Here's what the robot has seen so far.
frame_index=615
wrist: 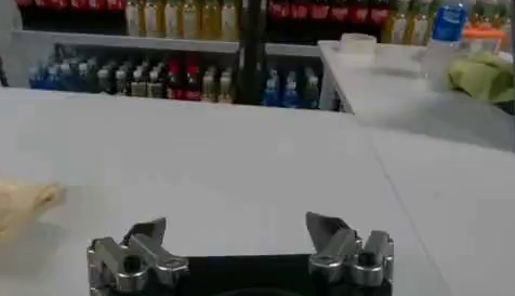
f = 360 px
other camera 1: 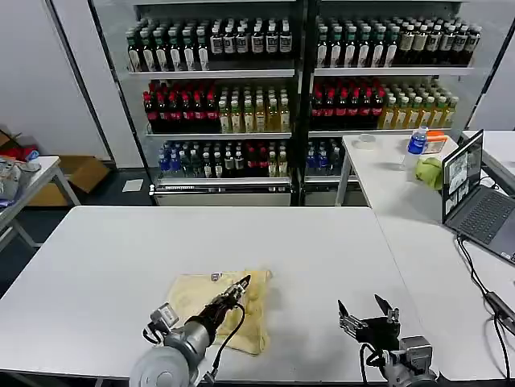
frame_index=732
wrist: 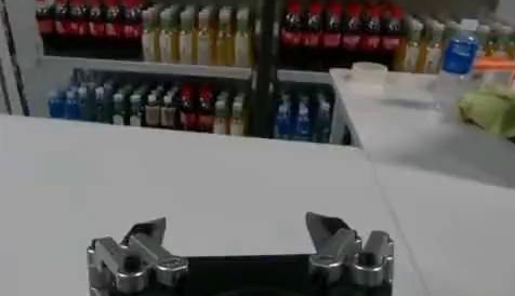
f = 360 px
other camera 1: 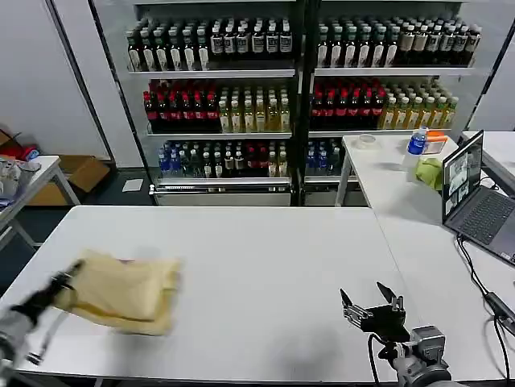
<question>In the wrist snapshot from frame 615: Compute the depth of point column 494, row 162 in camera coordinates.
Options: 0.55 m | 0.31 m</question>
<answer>0.55 m</answer>
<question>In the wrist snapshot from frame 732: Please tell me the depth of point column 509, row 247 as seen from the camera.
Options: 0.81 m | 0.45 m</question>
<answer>0.45 m</answer>
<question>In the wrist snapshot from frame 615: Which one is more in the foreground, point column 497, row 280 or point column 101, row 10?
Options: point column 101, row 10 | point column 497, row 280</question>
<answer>point column 497, row 280</answer>
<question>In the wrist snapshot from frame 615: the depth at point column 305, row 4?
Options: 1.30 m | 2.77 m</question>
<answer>1.30 m</answer>
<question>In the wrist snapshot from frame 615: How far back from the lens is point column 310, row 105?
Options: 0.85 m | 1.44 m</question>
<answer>1.44 m</answer>
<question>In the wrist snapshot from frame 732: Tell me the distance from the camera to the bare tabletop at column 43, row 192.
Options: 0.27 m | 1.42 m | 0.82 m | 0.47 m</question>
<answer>0.47 m</answer>
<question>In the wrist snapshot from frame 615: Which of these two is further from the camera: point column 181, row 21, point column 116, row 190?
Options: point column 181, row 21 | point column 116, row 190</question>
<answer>point column 181, row 21</answer>
